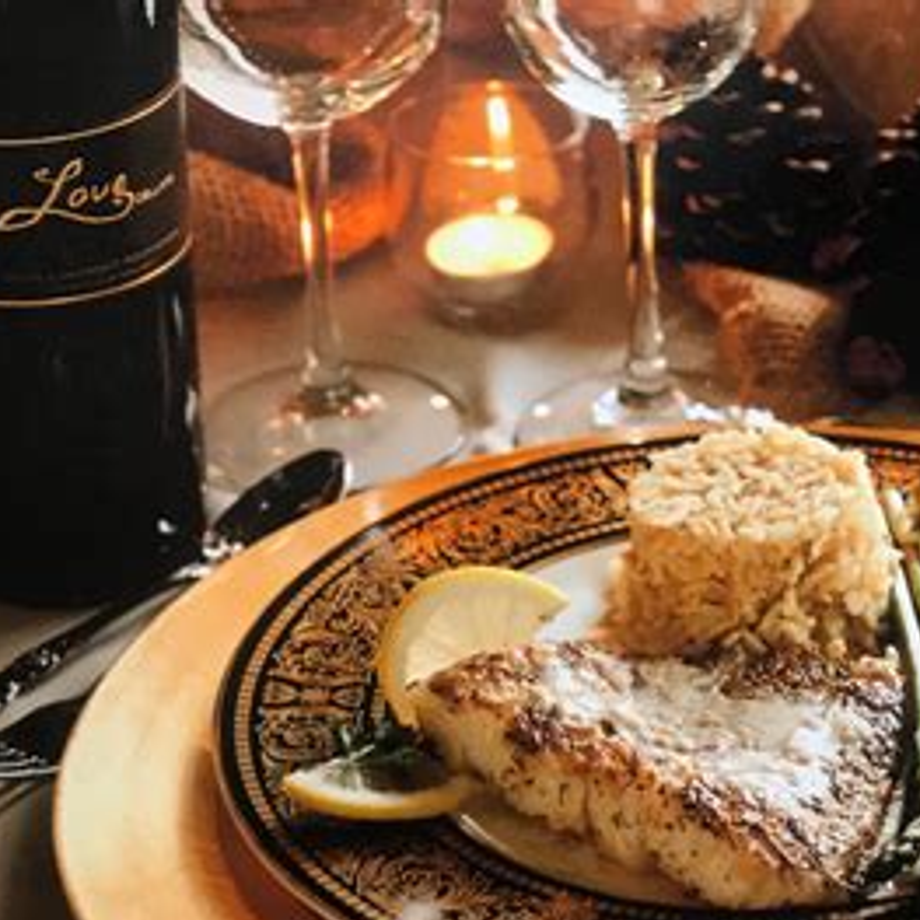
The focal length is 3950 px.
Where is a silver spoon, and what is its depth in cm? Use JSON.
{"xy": [215, 550], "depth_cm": 114.3}
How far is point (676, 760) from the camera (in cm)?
95.8
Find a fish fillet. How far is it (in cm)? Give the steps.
Location: (687, 760)
Edges: (418, 708), (890, 799)
Size in pixels = √((890 − 418)² + (799 − 708)²) = 481 px
Physical size ≈ 11.8 cm
Depth = focal length × physical size / size in pixels = 3950 × 11.8 / 481 = 96.9 cm
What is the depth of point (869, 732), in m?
0.985
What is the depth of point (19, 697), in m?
1.084
